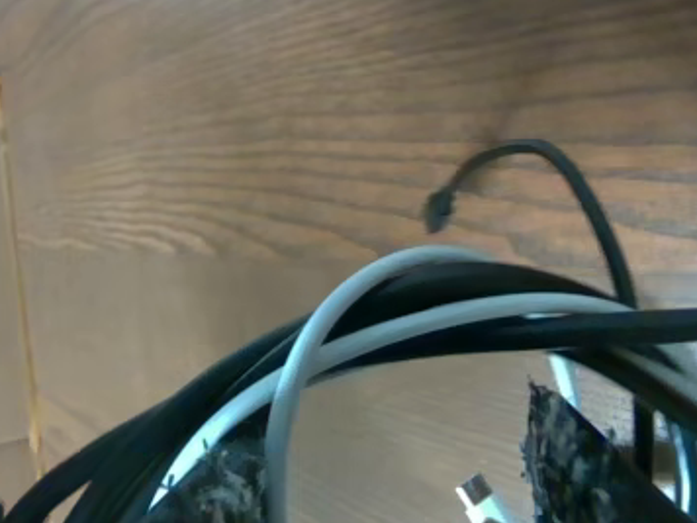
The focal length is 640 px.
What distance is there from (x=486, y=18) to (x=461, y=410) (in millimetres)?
169

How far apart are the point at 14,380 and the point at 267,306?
23.63 inches

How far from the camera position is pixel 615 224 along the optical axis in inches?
8.61

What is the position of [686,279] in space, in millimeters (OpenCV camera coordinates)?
(112, 6, 203)

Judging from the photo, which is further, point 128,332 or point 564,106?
point 128,332

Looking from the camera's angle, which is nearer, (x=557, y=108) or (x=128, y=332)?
(x=557, y=108)

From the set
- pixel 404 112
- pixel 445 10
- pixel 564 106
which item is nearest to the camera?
pixel 564 106

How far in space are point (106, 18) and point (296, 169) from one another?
11.37 inches

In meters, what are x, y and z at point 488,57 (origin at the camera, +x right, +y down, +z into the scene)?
(0.057, -0.082, 0.250)

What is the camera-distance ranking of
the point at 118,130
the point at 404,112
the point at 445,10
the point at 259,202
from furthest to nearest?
the point at 118,130 > the point at 259,202 > the point at 404,112 > the point at 445,10

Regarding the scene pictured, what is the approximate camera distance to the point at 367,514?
35.0 cm

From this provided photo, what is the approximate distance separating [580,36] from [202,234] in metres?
0.301

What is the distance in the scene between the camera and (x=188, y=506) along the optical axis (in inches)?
2.67

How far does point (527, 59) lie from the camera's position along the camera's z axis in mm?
237

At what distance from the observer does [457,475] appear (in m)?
0.294

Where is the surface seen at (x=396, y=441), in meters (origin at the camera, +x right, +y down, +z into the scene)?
(0.025, 0.091, 0.323)

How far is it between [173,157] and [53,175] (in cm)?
27.7

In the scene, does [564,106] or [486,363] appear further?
[486,363]

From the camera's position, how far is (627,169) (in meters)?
0.213

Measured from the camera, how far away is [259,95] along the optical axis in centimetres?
37.6

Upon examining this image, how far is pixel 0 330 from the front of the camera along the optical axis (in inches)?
32.75

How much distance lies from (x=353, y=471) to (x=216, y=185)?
20.3 cm

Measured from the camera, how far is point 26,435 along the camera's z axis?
2.820ft
